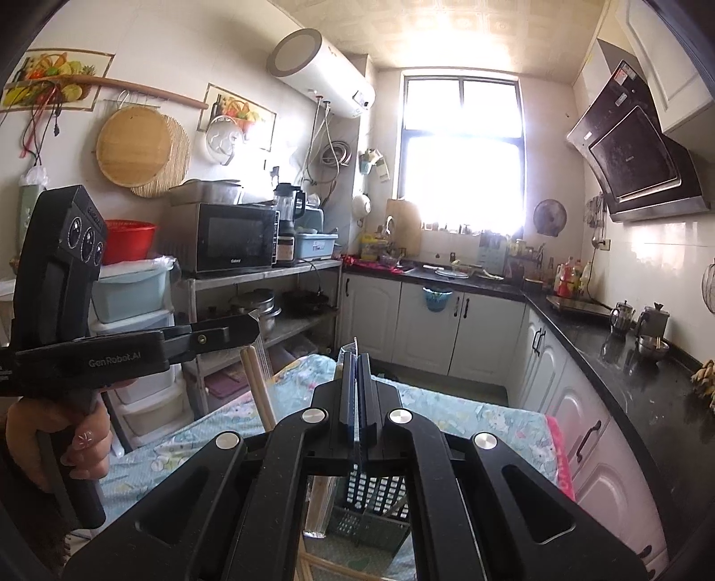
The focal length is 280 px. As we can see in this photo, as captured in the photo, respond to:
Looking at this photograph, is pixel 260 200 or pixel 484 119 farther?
pixel 484 119

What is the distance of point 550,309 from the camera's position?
3.497ft

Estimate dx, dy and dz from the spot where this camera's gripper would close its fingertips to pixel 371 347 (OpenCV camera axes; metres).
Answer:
(0.114, 0.335, 1.772)

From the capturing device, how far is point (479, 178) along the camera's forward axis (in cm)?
196.7

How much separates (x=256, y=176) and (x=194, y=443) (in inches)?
57.89

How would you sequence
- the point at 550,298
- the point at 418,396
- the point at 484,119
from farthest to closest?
1. the point at 484,119
2. the point at 550,298
3. the point at 418,396

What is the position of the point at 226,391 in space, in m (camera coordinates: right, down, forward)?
(-0.520, 0.394, 0.977)

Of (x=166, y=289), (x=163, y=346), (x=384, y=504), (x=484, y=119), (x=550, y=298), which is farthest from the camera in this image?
(x=484, y=119)

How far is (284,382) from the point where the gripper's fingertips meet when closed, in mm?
634

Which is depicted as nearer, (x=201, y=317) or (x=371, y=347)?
(x=201, y=317)

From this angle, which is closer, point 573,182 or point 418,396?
point 418,396

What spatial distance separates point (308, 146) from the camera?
1.82 m

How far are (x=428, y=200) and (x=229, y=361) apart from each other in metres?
1.93

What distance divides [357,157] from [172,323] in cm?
175.6

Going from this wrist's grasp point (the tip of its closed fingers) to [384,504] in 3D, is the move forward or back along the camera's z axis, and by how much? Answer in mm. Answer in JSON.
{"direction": "forward", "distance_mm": 184}

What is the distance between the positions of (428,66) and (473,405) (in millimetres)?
2729

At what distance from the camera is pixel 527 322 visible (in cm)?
135.5

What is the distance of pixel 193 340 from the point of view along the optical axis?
0.420 ft

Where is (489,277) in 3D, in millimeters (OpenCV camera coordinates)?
(968, -117, 1817)

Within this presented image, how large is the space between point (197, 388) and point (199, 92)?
1.40 meters

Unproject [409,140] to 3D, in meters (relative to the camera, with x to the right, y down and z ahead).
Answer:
(0.488, -1.377, 2.157)

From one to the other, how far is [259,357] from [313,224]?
172.8 centimetres

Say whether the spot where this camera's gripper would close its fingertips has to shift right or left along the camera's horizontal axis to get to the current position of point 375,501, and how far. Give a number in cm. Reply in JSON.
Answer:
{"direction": "right", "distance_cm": 2.8}

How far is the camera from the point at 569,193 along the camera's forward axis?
61.40 inches

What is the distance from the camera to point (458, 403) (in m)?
0.65

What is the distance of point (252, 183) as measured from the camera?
4.750 ft

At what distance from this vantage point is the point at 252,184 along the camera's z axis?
4.780ft
